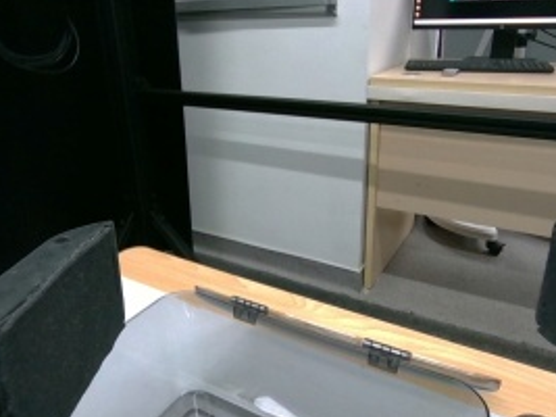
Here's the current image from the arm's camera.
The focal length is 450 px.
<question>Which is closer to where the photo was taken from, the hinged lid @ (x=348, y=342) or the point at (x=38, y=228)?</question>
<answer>the hinged lid @ (x=348, y=342)</answer>
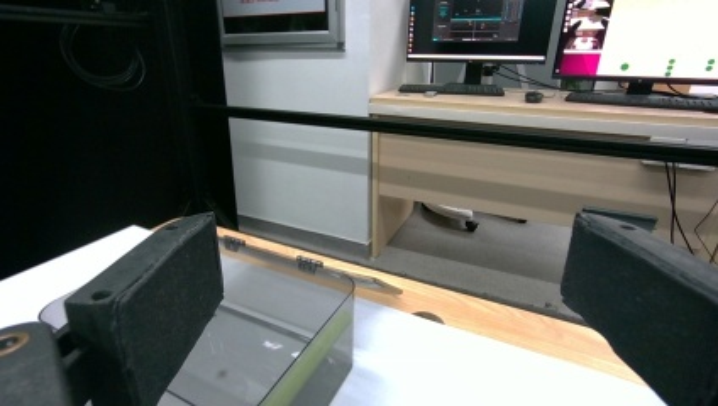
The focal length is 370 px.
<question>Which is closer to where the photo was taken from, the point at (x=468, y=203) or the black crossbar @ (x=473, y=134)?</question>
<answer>the black crossbar @ (x=473, y=134)</answer>
